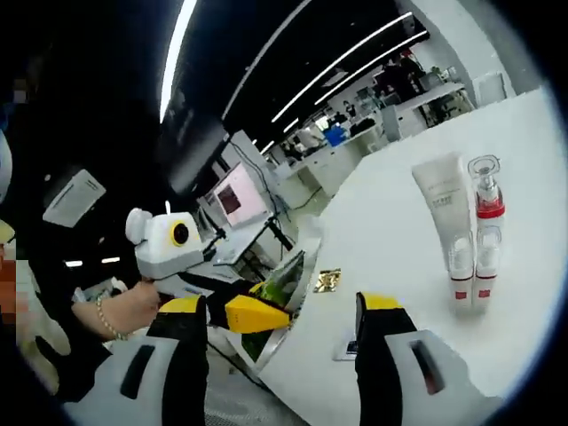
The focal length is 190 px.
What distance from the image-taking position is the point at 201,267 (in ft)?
0.66

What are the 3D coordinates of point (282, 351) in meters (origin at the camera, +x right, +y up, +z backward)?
(0.005, -0.266, -0.291)

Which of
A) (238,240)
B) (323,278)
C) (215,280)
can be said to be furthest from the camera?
(238,240)

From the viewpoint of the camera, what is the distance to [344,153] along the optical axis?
2.50m

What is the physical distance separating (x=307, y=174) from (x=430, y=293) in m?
3.86

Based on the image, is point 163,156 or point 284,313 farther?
point 163,156

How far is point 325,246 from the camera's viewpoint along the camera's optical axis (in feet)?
1.77

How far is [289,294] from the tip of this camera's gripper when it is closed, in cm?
0.6

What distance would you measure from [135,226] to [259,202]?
0.58m

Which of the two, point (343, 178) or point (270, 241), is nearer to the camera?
point (270, 241)

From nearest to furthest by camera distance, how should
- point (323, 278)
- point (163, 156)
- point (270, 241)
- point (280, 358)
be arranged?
point (280, 358)
point (323, 278)
point (163, 156)
point (270, 241)

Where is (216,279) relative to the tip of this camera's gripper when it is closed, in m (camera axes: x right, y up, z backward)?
(-0.078, -0.014, -0.054)

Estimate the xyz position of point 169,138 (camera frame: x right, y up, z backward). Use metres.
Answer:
(-0.509, 0.346, -0.712)

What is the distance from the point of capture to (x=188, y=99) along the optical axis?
53.7cm

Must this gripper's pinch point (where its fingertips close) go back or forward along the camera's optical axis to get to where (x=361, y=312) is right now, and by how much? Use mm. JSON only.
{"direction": "back", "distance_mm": 42}

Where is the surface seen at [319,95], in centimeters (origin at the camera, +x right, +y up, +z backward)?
(120.2, 357.4, -478.1)

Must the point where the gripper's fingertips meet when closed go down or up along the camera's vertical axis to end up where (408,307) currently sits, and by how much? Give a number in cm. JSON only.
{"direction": "down", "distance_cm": 8.4}

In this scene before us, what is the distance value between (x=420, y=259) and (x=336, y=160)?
2.61 metres

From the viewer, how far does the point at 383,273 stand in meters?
0.30

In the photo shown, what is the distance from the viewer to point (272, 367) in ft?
0.87

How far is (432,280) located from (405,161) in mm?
590

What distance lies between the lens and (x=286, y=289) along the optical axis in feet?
0.43

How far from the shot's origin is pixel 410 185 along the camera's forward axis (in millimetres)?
465

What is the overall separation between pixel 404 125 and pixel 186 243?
2306mm

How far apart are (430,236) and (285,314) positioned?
0.32 meters

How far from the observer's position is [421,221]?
0.33 m

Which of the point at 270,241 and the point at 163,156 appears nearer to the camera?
the point at 163,156
